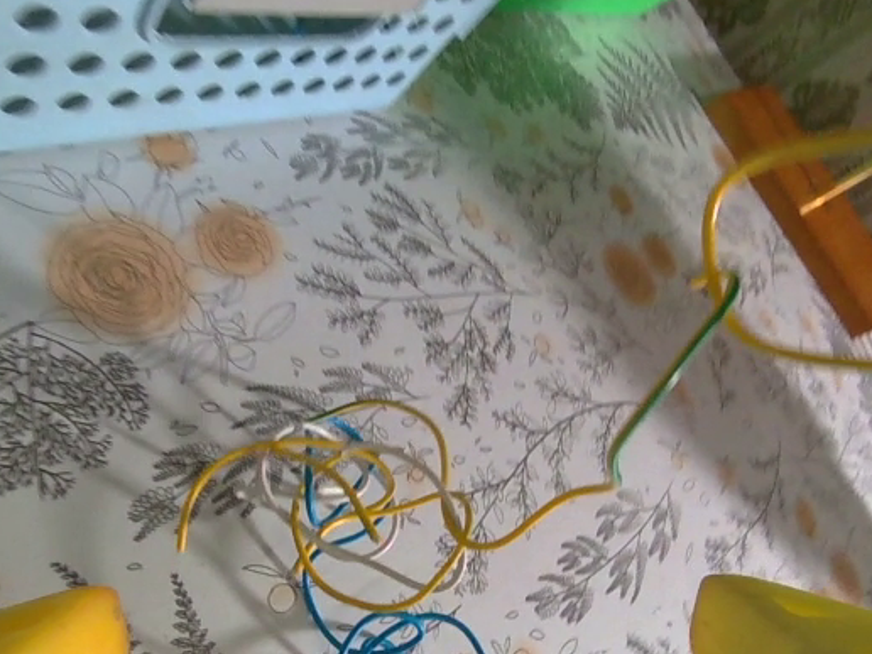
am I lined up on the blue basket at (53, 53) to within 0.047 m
No
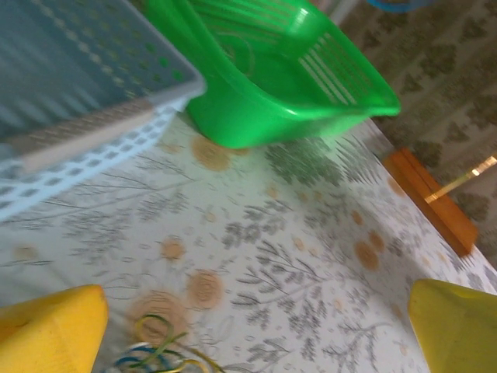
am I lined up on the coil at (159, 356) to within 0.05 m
No
